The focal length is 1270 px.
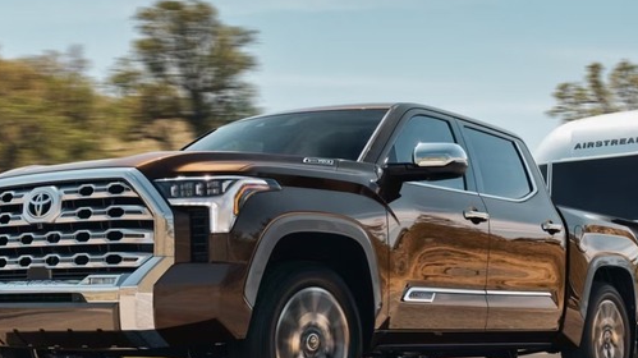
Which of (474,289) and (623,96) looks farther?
(623,96)

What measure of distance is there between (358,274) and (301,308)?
63 centimetres

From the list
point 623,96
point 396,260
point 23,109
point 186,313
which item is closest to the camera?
point 186,313

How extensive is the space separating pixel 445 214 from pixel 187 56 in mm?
18620

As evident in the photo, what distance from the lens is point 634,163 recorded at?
12847 millimetres

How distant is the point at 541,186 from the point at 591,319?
3.89 feet

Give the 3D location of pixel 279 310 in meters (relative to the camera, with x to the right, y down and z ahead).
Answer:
(-0.21, 0.69, 6.65)

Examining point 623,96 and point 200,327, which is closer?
point 200,327

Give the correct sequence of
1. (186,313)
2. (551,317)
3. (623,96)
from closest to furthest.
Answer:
(186,313) < (551,317) < (623,96)

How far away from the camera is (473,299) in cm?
816

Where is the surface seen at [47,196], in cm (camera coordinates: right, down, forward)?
(-143, 9, 677)

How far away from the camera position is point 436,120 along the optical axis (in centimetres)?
851

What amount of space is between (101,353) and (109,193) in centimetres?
96

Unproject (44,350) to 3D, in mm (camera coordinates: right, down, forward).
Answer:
(-1571, 985, 7318)

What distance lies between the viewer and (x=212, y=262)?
20.8ft

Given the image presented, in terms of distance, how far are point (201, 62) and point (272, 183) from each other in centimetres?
1978

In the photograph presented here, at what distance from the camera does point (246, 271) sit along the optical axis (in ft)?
21.0

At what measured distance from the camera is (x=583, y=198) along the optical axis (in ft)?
43.6

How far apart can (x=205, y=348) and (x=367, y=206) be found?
126 cm

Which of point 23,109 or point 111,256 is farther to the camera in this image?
point 23,109

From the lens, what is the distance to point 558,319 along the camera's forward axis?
9.28m

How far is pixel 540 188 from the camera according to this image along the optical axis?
9.49 metres

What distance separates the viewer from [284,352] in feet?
22.1
